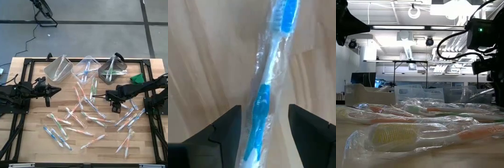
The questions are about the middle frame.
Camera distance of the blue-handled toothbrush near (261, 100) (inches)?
Close to 4.2 inches.

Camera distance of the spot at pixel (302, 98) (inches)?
Close to 4.6 inches.

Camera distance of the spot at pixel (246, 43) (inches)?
Close to 4.1 inches.

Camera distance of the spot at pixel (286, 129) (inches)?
Close to 4.7 inches.

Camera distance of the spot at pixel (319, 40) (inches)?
Close to 4.3 inches.

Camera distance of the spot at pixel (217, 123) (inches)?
Close to 2.9 inches.

